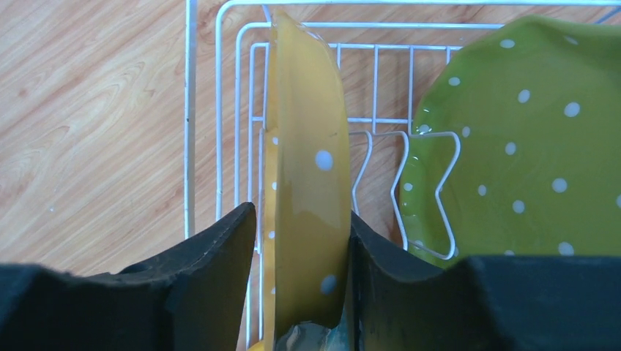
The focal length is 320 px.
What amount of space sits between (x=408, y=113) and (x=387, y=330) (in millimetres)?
247

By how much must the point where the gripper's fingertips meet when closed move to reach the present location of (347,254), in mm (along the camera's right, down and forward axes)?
(20, 9, -43)

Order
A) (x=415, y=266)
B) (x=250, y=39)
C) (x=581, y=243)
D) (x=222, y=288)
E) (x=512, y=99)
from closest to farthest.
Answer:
1. (x=415, y=266)
2. (x=222, y=288)
3. (x=581, y=243)
4. (x=512, y=99)
5. (x=250, y=39)

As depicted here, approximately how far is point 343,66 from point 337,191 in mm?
211

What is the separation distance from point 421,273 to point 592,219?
12.1 cm

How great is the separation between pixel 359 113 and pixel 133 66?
21.4 centimetres

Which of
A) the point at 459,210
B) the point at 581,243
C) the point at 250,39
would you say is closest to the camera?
the point at 581,243

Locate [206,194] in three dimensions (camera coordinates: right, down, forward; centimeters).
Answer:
(-9.3, 2.0, 29.2)

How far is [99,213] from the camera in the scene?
29.6 cm

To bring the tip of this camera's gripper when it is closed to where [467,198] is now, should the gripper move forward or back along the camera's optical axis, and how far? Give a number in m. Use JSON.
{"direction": "forward", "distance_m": 0.059}

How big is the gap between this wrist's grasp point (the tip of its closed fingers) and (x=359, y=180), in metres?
0.14

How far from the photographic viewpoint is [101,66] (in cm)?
29.1

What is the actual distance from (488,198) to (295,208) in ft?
0.51

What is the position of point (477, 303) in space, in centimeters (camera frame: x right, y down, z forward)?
(1.8, 1.4, 3.3)

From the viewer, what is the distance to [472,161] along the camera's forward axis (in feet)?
0.66

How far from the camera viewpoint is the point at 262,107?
0.29 meters

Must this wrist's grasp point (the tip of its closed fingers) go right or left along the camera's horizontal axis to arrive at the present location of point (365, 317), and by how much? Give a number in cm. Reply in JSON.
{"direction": "right", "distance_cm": 2.0}

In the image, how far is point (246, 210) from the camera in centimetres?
13.4

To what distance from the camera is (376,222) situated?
0.939 ft

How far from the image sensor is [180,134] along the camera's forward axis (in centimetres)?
29.1

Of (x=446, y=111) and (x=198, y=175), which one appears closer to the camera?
(x=446, y=111)

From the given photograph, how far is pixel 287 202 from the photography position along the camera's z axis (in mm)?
90

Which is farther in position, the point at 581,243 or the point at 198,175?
the point at 198,175

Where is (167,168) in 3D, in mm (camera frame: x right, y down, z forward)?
(-131, -5, 293)

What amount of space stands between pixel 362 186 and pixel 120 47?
259mm

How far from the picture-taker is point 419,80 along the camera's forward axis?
11.01 inches

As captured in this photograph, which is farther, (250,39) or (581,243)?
(250,39)
